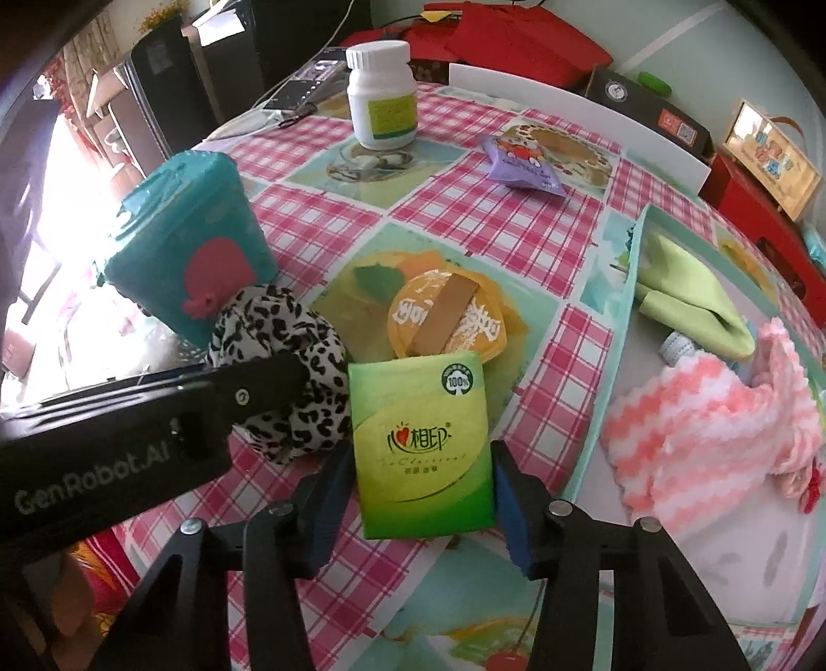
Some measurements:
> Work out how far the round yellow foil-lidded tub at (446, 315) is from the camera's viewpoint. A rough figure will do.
It's roughly 5 inches from the lens.
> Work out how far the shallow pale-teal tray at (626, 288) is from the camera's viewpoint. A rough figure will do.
It's roughly 5 inches from the lens.
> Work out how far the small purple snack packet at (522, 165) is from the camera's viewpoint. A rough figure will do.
It's roughly 8 inches from the lens.
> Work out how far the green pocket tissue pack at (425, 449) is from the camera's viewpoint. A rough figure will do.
It's roughly 4 inches from the lens.
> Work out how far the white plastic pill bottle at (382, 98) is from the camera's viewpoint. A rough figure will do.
It's roughly 7 inches from the lens.
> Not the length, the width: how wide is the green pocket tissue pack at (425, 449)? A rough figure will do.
Roughly 2 inches.
